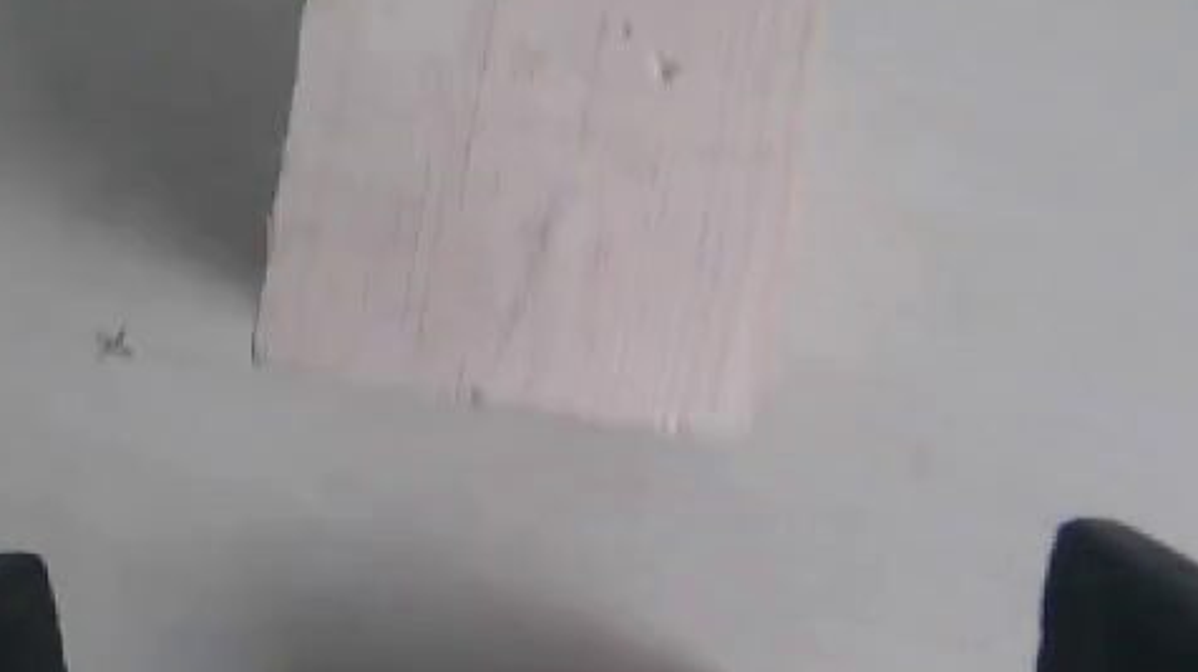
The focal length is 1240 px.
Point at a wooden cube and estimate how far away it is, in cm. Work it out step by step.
Position in the image: (537, 195)
Endpoints: (293, 119), (793, 197)
Apparent size = sqrt((793 - 293)^2 + (197 - 119)^2) = 506 px
True size ≈ 7.6 cm
Depth = focal length * true size / apparent size = 1240 * 7.6 / 506 = 18.6 cm
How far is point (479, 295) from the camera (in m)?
0.184
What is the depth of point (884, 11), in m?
0.263
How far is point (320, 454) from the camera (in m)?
0.268
